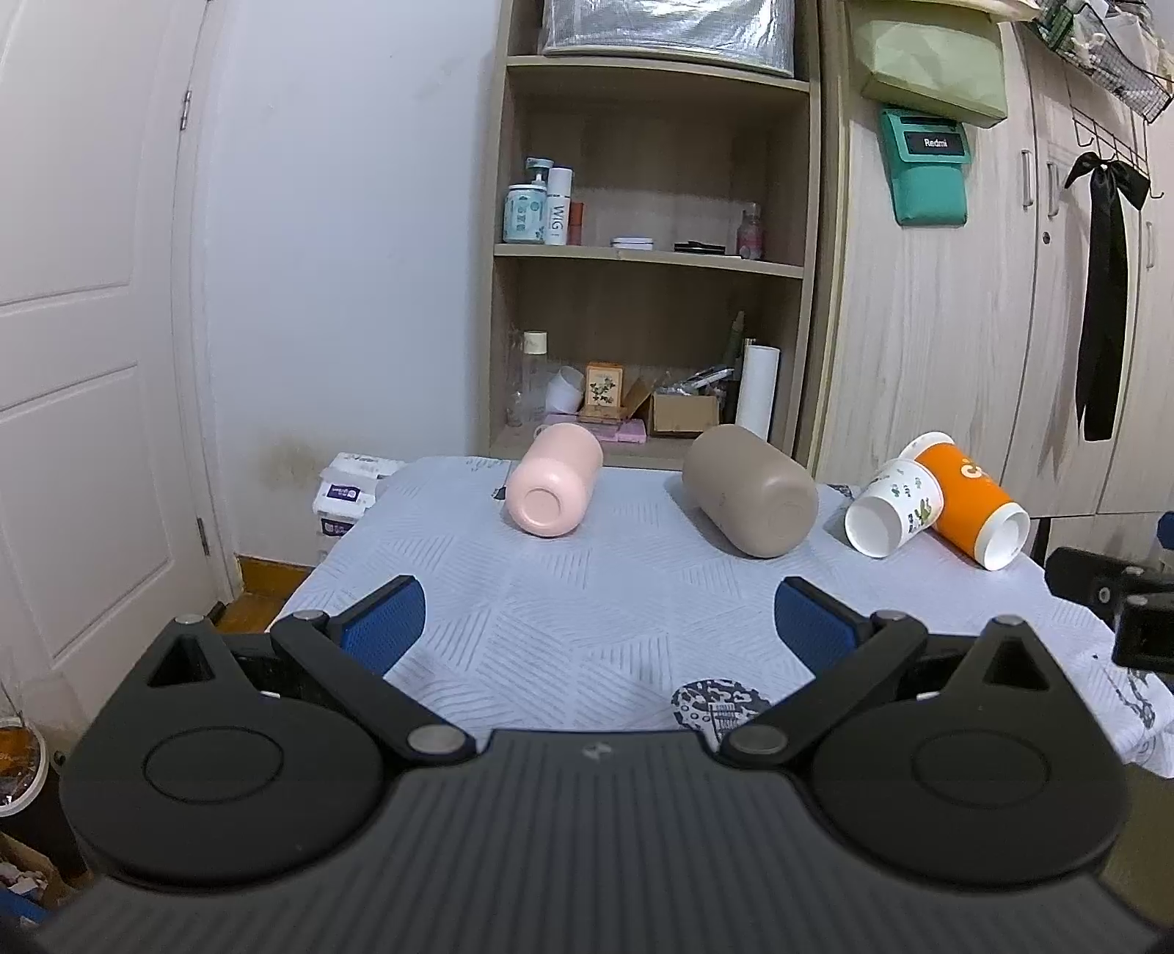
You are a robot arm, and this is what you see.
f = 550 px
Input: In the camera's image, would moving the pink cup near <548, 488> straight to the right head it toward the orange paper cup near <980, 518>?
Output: Yes
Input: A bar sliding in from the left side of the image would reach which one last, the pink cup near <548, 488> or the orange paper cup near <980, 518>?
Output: The orange paper cup
